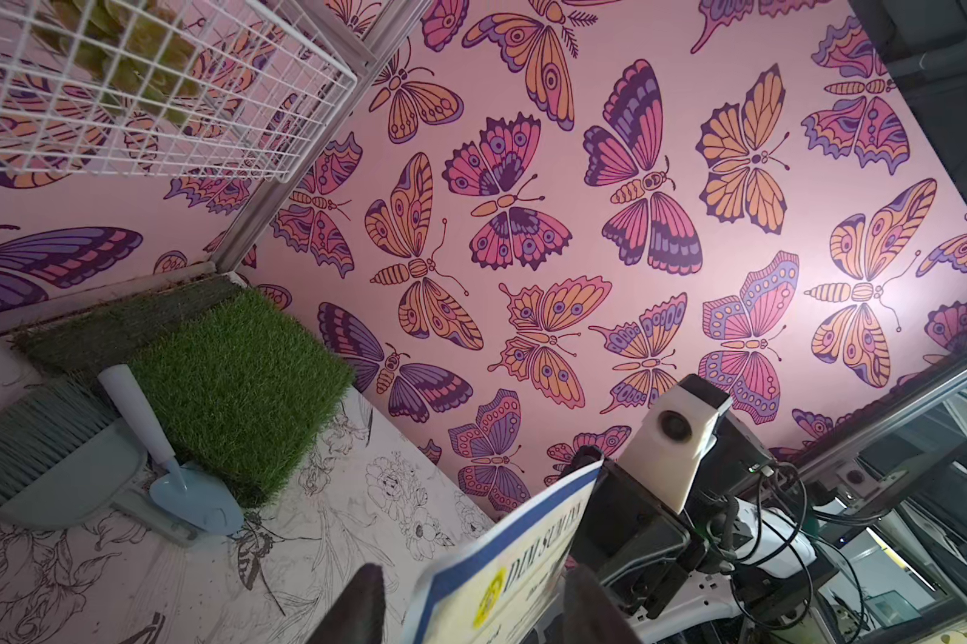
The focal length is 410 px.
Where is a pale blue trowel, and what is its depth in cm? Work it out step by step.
Location: (188, 493)
Edge pixels: (106, 392), (223, 534)
Span in pixels = √((223 - 106)² + (534 - 392)²) = 184 px
Actual span ≈ 17.6 cm
Distance from the camera = focal length · actual span / span in pixels = 410 · 17.6 / 184 = 39.2 cm
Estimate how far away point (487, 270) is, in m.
0.728
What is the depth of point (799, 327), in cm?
72.4
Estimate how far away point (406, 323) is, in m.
0.773
